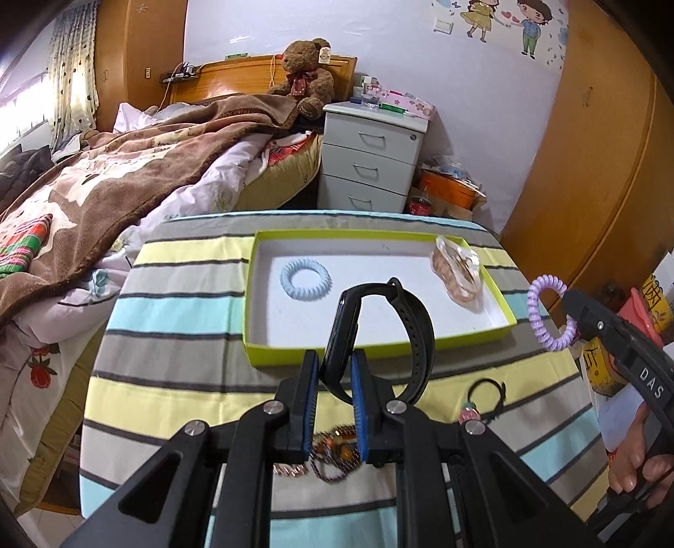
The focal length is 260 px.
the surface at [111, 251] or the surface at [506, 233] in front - The surface at [111, 251]
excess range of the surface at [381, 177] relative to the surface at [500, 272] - 24.3 inches
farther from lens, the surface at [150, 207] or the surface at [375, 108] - The surface at [375, 108]
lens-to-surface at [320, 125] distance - 37.3 inches
